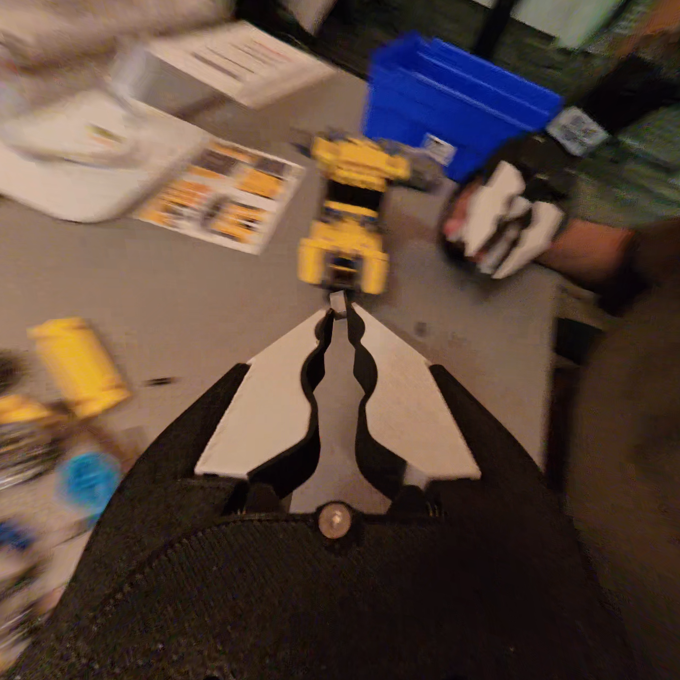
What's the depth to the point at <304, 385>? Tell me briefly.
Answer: 0.088 m.
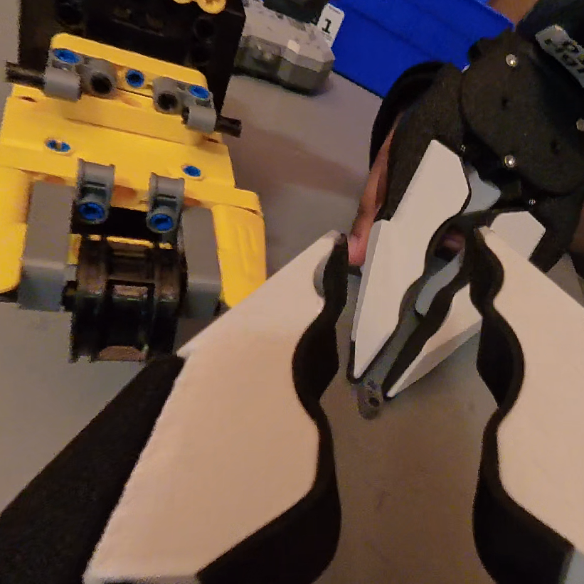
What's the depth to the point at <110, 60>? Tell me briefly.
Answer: 0.170 m.
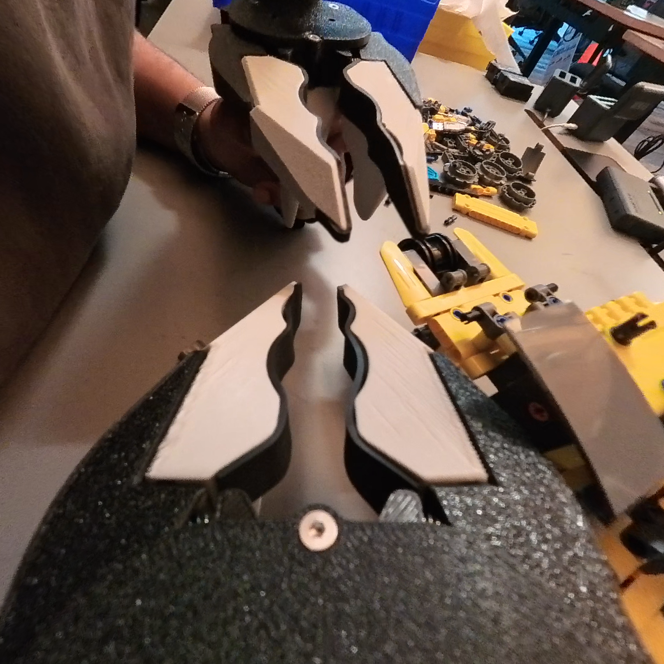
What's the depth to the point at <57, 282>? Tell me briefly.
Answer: 0.162 m.
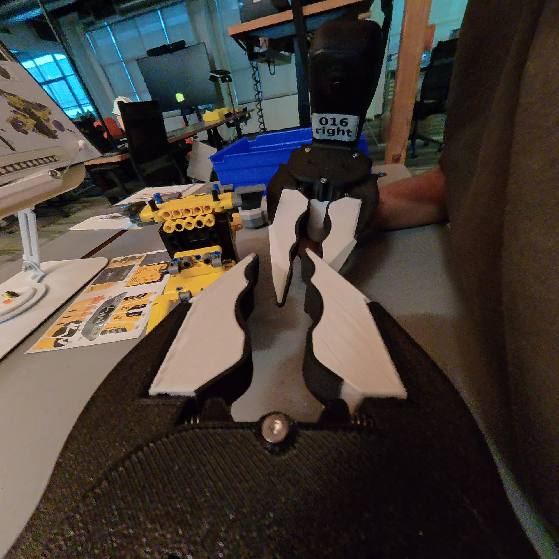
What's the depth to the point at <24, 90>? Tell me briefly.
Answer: 0.305 m.
